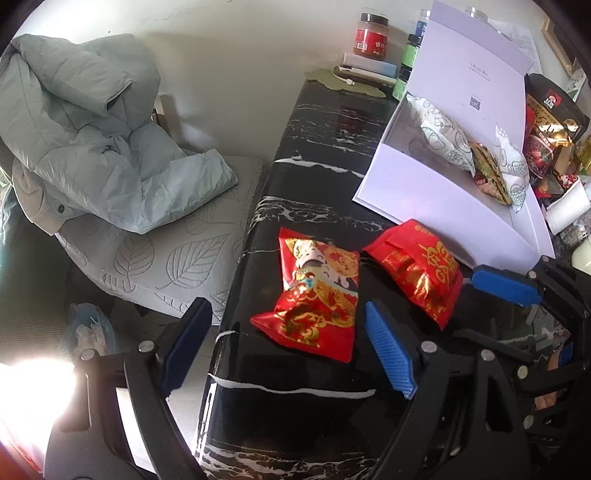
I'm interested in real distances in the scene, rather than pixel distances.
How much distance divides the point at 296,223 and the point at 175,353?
12.1 cm

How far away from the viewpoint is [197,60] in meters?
0.436

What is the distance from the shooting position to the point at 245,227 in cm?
51.4

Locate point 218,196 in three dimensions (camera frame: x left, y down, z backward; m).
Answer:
(0.177, -0.102, -0.551)

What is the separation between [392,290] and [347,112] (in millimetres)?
264

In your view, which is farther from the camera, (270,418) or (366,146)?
(366,146)

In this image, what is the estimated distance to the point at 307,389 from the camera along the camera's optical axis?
0.104 m

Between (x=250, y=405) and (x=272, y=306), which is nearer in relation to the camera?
(x=250, y=405)

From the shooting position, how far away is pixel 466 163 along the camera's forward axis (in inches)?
7.31

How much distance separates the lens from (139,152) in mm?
490

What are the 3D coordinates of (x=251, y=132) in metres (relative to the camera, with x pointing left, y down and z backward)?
(0.111, -0.312, -0.627)

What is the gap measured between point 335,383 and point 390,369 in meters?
0.045

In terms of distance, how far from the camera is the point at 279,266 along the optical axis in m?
0.146

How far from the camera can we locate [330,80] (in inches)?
14.72

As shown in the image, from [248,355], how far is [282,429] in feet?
0.160

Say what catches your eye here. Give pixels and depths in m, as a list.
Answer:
- cartoon packet [318,292]: 0.109 m

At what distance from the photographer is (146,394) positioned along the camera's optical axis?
0.146ft

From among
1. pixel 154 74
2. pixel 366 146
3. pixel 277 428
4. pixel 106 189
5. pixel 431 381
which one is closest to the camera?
pixel 431 381
